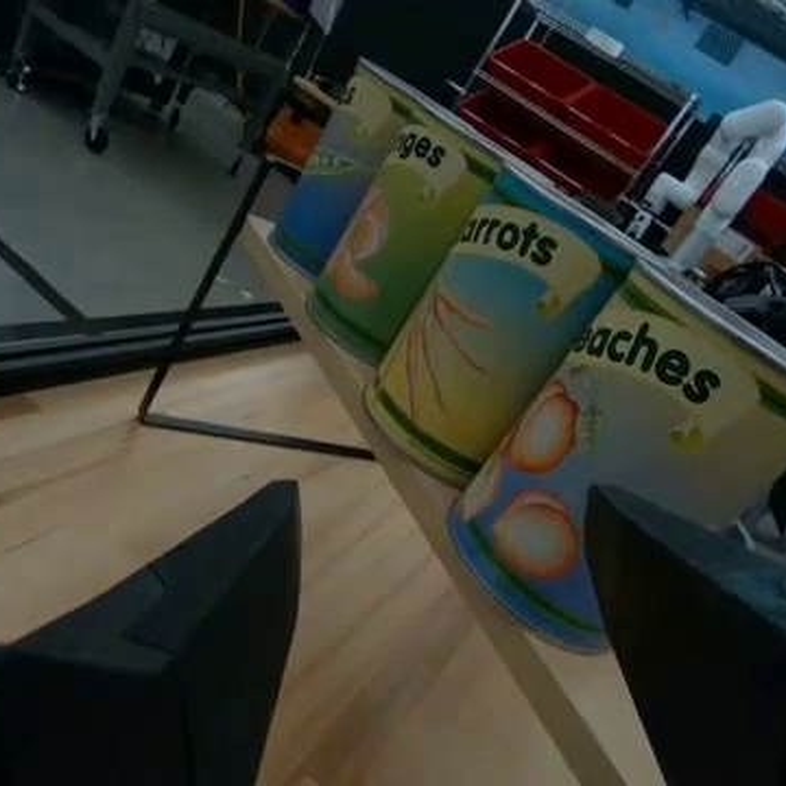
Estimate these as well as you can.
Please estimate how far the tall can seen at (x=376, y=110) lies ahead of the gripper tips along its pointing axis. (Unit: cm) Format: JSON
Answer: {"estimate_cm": 25.3}
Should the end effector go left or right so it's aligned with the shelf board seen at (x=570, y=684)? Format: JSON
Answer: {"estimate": "right"}
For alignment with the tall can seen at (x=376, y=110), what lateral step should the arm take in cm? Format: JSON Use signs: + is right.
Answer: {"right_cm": -1.9}
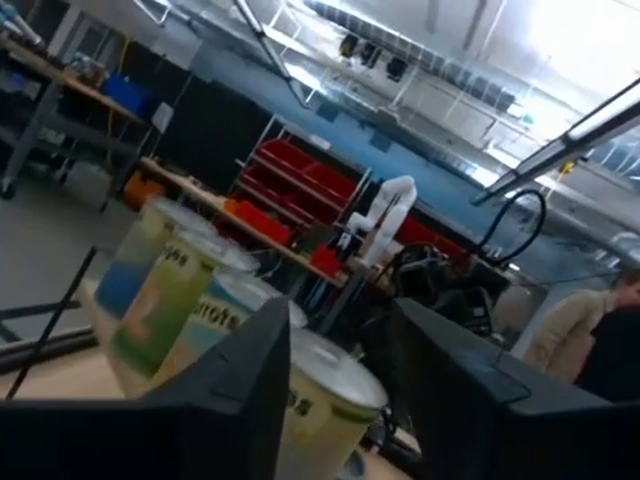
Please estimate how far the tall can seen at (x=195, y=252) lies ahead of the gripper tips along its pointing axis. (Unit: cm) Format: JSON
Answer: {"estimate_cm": 18.6}
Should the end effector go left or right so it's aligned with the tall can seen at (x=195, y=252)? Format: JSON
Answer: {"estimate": "left"}
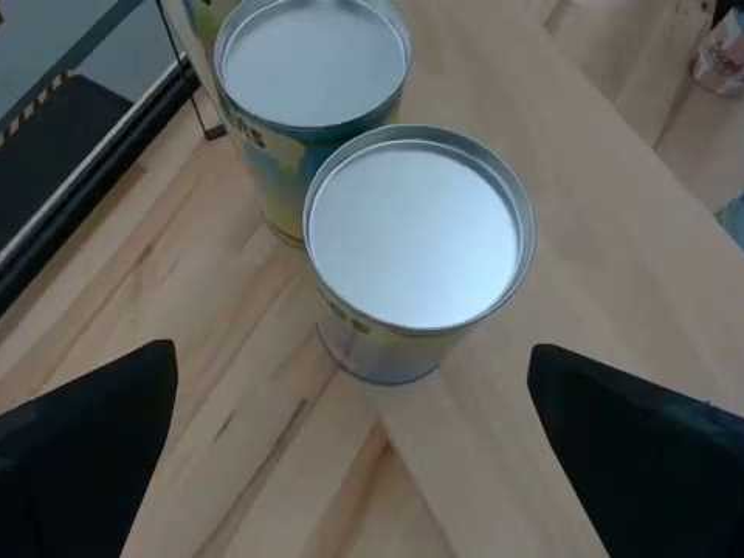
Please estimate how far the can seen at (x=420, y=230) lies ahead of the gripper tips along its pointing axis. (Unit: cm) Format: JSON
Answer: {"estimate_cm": 4.8}
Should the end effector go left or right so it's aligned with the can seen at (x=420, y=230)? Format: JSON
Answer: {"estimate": "right"}
